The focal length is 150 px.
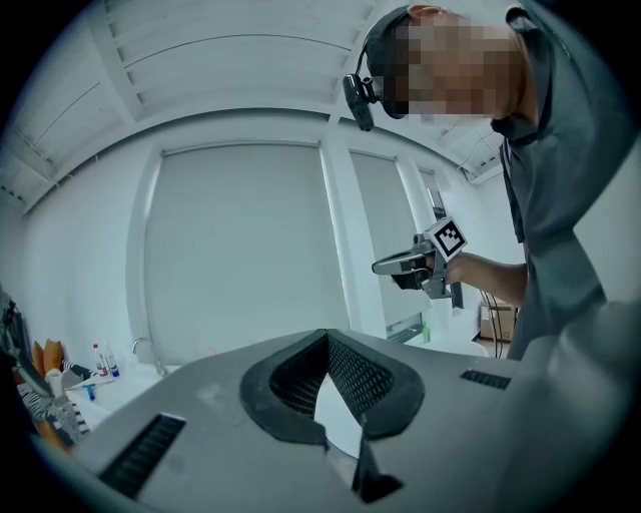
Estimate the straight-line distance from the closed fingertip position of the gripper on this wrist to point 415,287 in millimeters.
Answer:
290

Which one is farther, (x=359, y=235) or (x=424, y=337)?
(x=424, y=337)

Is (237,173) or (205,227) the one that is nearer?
(205,227)

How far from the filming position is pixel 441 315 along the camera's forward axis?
4.224 ft

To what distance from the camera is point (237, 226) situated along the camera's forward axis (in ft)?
3.182

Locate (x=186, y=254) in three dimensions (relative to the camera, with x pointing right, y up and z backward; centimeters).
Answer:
(-93.2, 0.8, -84.0)

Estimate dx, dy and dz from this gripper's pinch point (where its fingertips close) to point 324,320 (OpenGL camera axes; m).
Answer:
(0.007, -0.416, -0.950)

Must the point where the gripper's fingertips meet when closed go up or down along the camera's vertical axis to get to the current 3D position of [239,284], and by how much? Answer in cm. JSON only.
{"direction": "down", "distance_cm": 13.3}

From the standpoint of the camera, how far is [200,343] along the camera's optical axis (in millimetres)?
789

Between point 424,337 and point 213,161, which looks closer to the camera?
point 213,161

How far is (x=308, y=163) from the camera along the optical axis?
47.07 inches

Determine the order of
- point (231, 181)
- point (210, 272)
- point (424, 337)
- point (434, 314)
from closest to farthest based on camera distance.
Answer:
point (210, 272), point (231, 181), point (424, 337), point (434, 314)

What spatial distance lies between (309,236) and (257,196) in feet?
1.628

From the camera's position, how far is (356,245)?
103.4 cm

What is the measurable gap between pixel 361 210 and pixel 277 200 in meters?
0.629

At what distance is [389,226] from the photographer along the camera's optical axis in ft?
4.393

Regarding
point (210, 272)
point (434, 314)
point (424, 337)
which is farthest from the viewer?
point (434, 314)

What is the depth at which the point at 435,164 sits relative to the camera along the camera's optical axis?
166.1cm

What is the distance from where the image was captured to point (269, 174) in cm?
108.4

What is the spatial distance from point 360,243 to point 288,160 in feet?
3.001

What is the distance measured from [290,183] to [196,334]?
51.53 inches

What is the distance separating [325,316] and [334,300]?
0.136m

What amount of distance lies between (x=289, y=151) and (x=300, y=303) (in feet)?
4.141

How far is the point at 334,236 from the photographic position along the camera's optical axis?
3.834ft

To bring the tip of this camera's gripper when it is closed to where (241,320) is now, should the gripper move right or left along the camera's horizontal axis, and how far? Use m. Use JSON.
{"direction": "left", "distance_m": 0.543}

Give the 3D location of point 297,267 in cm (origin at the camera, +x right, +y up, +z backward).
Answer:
(-16.9, -7.7, -105.8)

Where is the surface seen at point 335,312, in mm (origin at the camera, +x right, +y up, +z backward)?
(98, -420, -1093)
